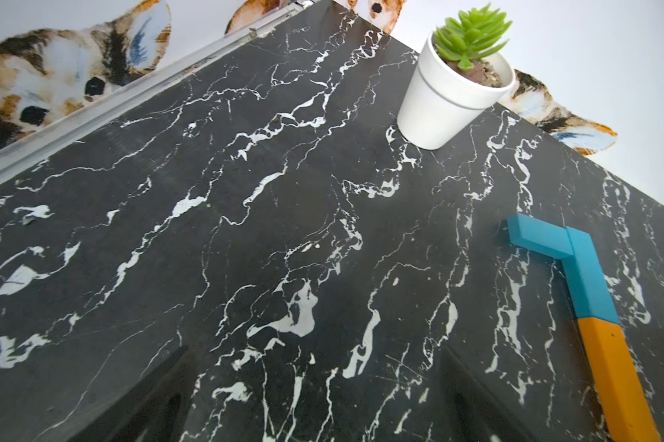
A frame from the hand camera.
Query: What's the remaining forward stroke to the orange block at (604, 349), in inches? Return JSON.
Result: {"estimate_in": 3.1}
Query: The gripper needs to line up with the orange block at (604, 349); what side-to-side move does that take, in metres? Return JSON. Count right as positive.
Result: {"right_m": 0.242}
